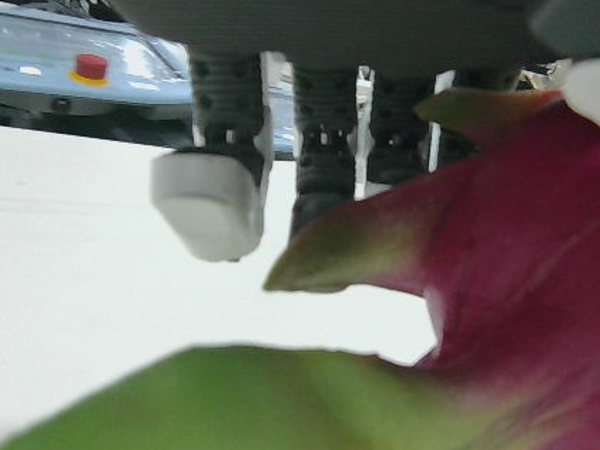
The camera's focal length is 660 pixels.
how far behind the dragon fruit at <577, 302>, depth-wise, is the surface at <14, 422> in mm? 177 mm
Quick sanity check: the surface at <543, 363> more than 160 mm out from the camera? nope
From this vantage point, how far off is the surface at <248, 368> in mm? 90 mm
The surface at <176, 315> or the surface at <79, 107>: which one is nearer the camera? the surface at <176, 315>
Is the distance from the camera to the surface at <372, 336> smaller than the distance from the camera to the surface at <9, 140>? yep
